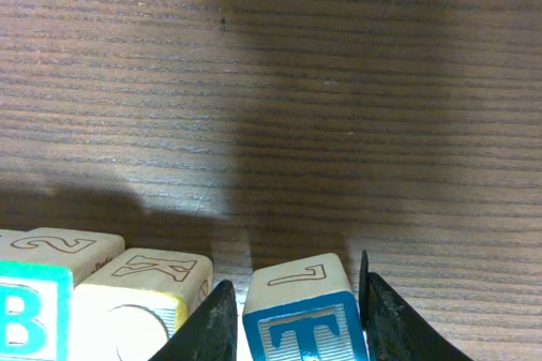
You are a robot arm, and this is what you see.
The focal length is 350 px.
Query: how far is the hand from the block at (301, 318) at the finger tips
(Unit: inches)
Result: About 0.4 inches.
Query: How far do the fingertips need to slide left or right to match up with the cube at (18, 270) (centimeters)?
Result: 6.9 centimeters to the left, approximately.
